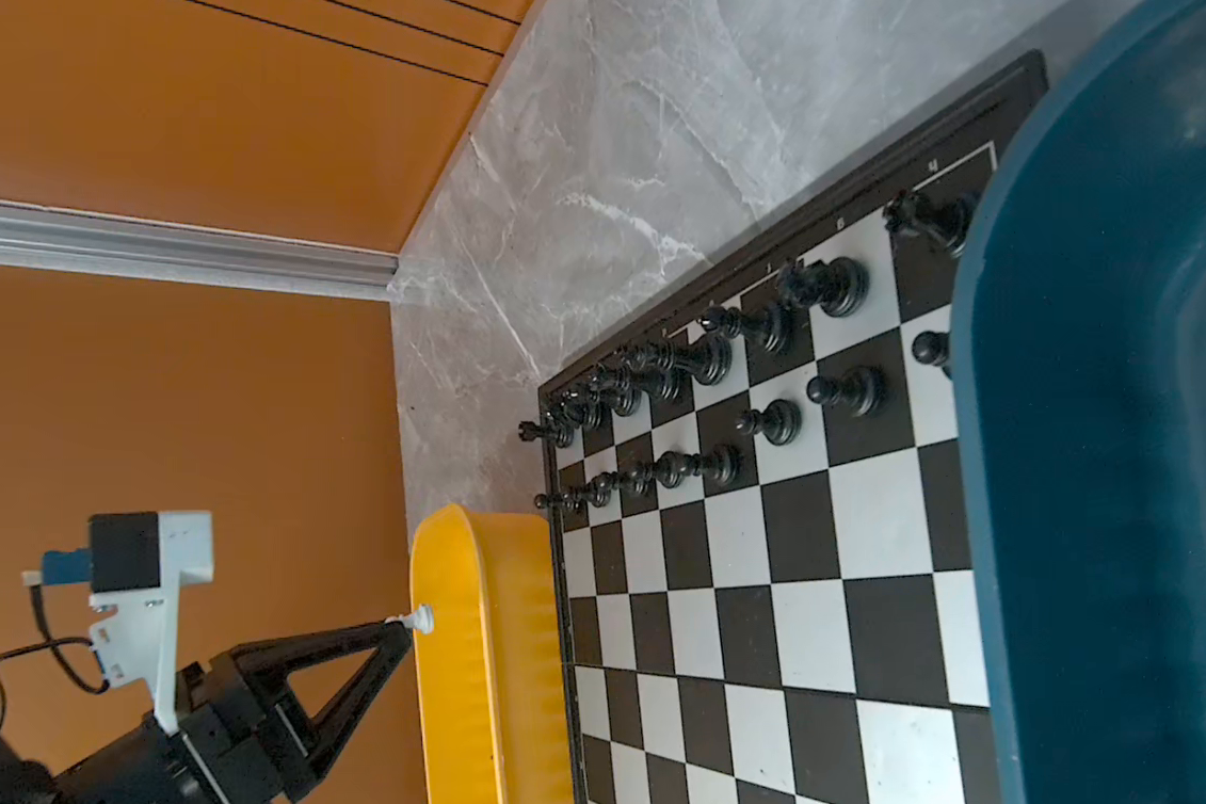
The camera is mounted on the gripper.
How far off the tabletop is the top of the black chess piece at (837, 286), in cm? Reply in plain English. The top of the black chess piece at (837, 286) is 4.6 centimeters above the tabletop.
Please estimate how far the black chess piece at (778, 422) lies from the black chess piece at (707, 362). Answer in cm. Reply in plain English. The real-world distance between the black chess piece at (778, 422) and the black chess piece at (707, 362) is approximately 4.5 centimeters.
